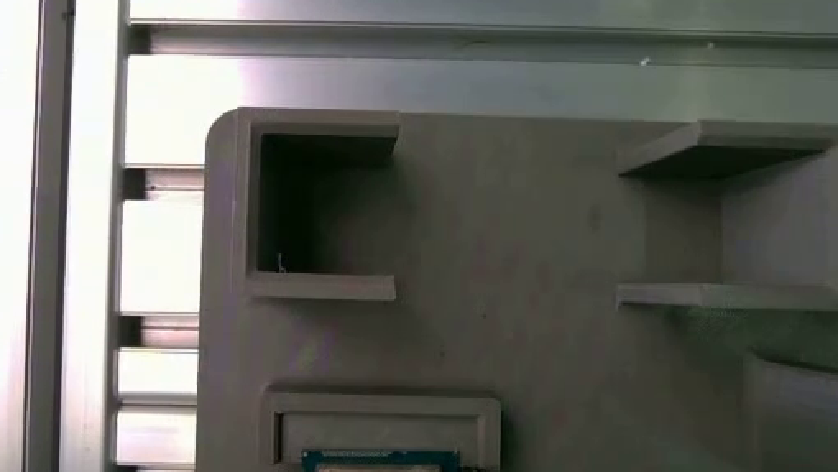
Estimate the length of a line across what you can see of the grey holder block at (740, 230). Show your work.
Real span ≈ 3.8 cm
Endpoints: (740, 124), (740, 308)
Span in pixels = 308 - 124 = 184 px
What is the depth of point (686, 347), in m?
0.168
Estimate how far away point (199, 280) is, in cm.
17.1
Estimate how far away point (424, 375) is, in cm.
16.7
